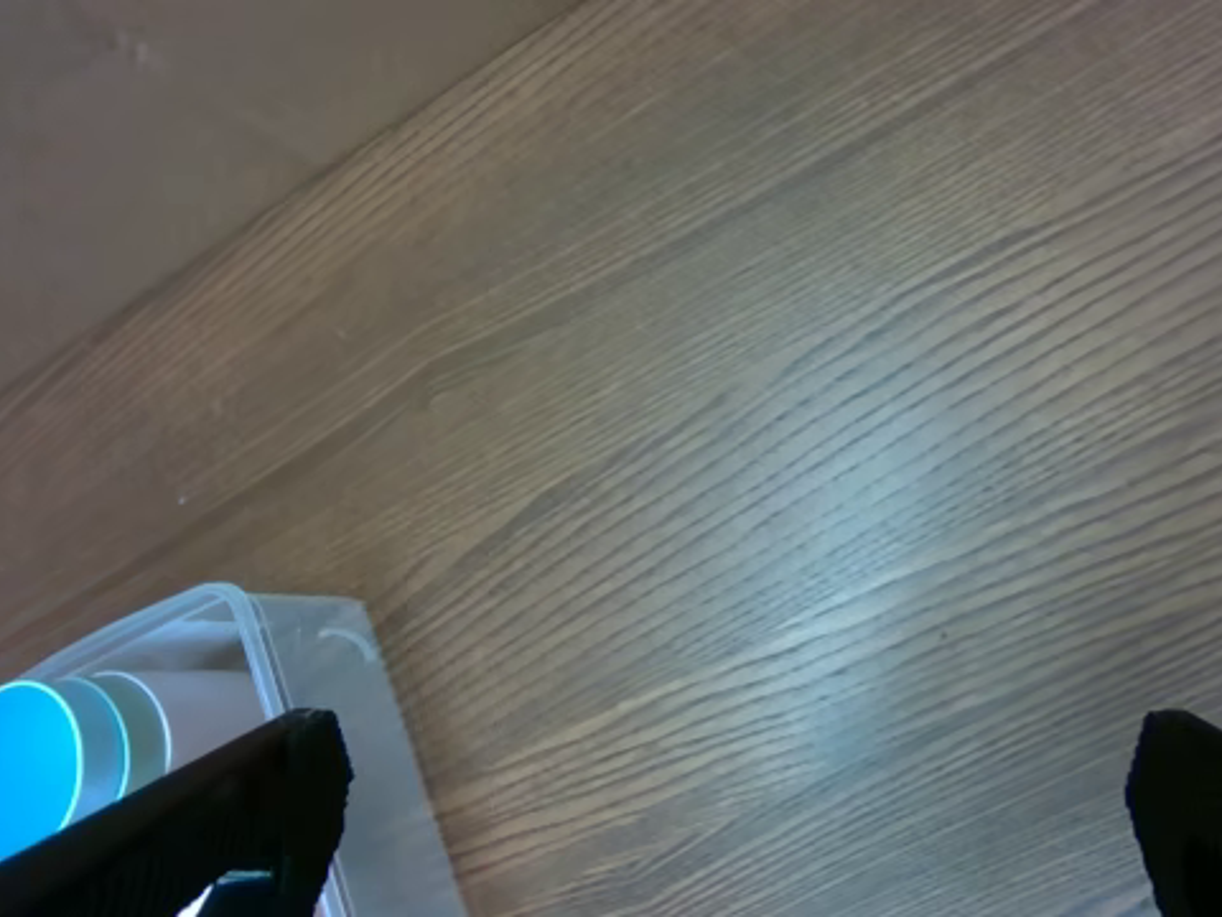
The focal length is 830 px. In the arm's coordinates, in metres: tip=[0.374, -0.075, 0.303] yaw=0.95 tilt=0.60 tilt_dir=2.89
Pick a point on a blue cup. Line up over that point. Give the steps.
Blue cup: pixel (39, 747)
Going straight down, the gripper lands at: (885, 608)
Gap right in the picture ≈ -0.361 m
Gap up in the picture ≈ -0.062 m
Picture right, in the arm's axes = (cos(yaw), sin(yaw)) = (cos(0.95), sin(0.95)) = (0.582, 0.813)
Picture up, in the arm's axes = (-sin(yaw), cos(yaw)) = (-0.813, 0.582)
Move = gap right · picture right + gap up · picture up = -0.361 · (0.582, 0.813) + (-0.062) · (-0.813, 0.582) = (-0.160, -0.330) m
New position = tip + move = (0.374, -0.075) + (-0.160, -0.330) = (0.214, -0.405) m
Length of the move = √((-0.160)² + (-0.330)²) = 0.367 m
Lined up before the move (within 0.02 m)? 0.367 ≥ 0.02, so no
